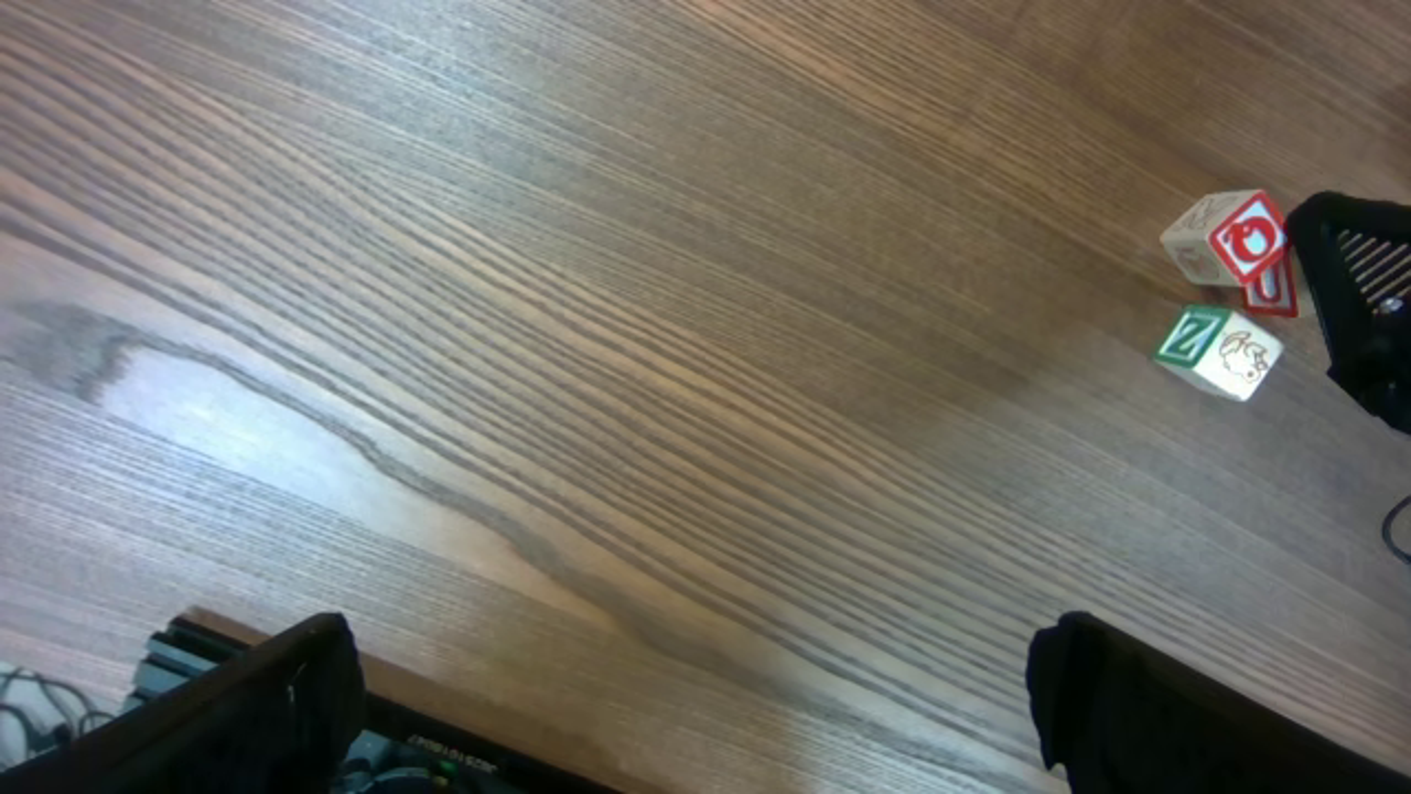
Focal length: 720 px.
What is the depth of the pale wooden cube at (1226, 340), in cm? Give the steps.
True span ≈ 3.4 cm
Endpoints: (1197, 384), (1243, 316)
Span in the image = √((1243 - 1197)² + (384 - 316)²) = 82 px
Depth = focal length × true span / span in the image = 720 × 3.4 / 82 = 29.9 cm
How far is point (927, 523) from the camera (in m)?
0.35
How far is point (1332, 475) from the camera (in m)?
0.35
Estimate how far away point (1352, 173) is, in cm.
32.1
